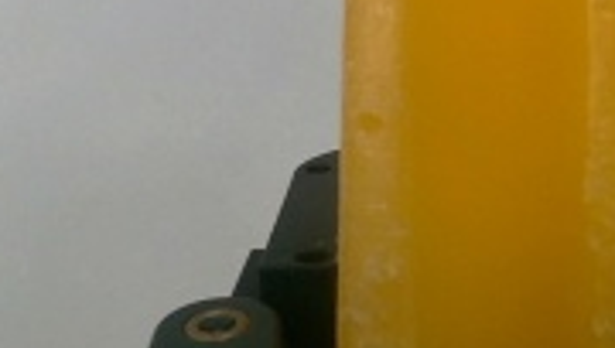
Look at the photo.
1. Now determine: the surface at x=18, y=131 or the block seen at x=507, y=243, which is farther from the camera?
the surface at x=18, y=131
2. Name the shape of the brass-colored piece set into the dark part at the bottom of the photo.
A round ring
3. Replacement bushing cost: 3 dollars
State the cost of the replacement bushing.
3 dollars
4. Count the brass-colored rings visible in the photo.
There is one brass-colored ring.
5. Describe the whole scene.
A yellow-orange object with paler, scuffed edges fills the right side of the view. A dark mechanical part with holes and a brass-colored ring shows beside it at the bottom, against a plain pale grey background.
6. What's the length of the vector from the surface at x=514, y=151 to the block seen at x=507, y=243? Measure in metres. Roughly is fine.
about 0.01 m
